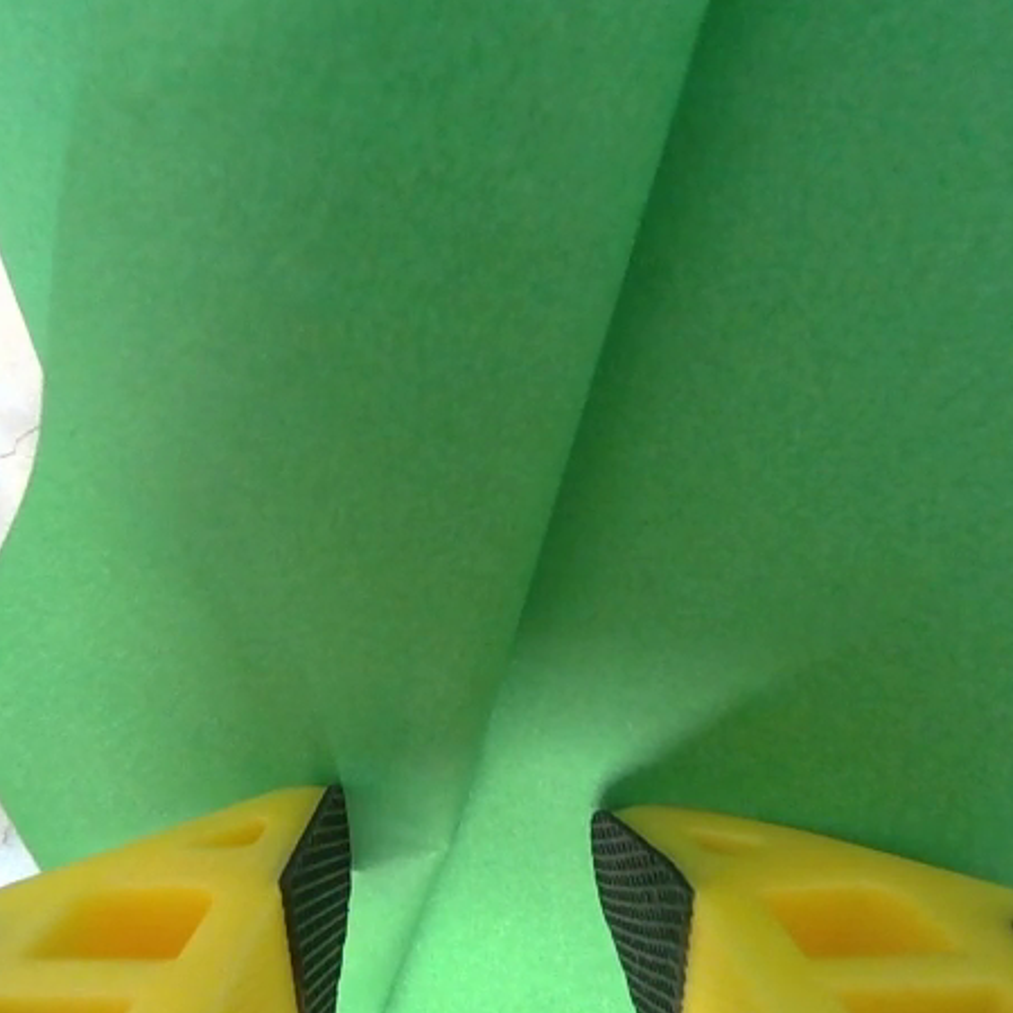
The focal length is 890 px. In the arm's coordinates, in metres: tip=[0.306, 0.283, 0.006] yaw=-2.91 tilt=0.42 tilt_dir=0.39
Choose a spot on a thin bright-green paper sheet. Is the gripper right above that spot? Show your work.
Thin bright-green paper sheet: at (617, 377)
Spot straight below the gripper: (488, 829)
Offset right in the picture ≈ 0.011 m
Offset up in the picture ≈ 0.053 m
Picture right, in the arm's axes = (cos(yaw), sin(yaw)) = (cos(-2.91), sin(-2.91)) = (-0.973, -0.230)
Picture up, in the arm's axes = (-sin(yaw), cos(yaw)) = (0.230, -0.973)
Move = offset right × picture right + offset up × picture up = 0.011 × (-0.973, -0.230) + 0.053 × (0.230, -0.973) = (0.001, -0.054) m
Target = tip + move = (0.306, 0.283) + (0.001, -0.054) = (0.307, 0.229) m
Distance to move = √(0.001² + (-0.054)²) = 0.054 m
Lined up (within 0.02 m)? 0.054 ≥ 0.02, so no
